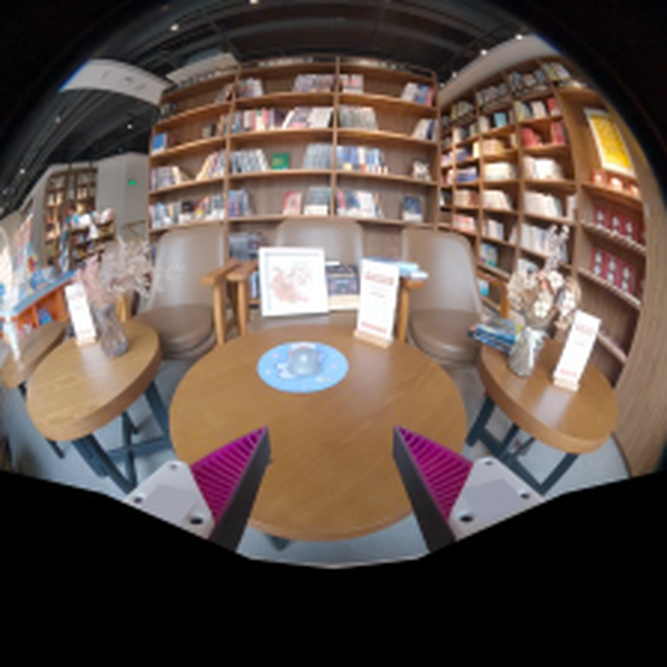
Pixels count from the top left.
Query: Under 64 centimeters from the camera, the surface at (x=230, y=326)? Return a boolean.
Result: False
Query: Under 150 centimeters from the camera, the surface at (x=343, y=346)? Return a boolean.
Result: True
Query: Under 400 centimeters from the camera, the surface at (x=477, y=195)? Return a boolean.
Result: True
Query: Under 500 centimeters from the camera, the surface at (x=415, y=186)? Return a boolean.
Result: True
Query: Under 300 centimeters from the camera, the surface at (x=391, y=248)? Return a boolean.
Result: True
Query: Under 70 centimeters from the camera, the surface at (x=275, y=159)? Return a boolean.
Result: False
